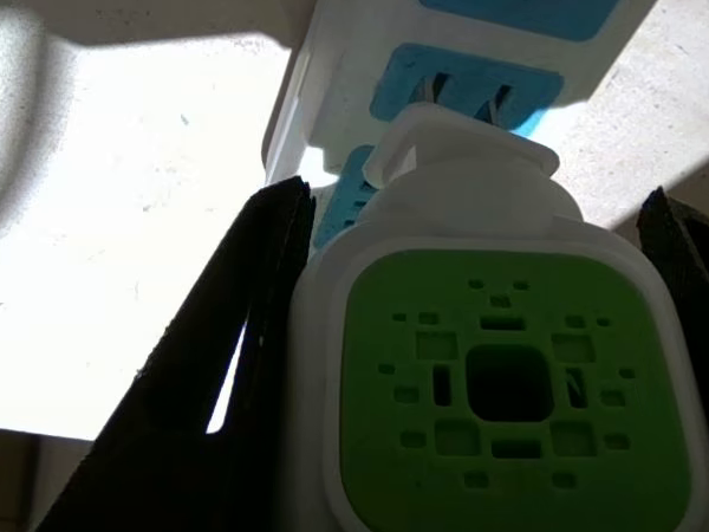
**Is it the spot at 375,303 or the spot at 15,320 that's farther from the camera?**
spot at 15,320

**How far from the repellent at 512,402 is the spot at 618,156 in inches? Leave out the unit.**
5.4

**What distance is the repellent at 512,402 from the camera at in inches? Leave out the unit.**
3.4

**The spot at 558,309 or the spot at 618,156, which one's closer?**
spot at 558,309

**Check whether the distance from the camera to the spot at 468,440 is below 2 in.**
no

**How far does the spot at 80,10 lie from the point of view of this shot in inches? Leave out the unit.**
6.0

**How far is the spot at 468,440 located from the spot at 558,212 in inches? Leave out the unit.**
1.5

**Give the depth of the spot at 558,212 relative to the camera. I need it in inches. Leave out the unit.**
4.0

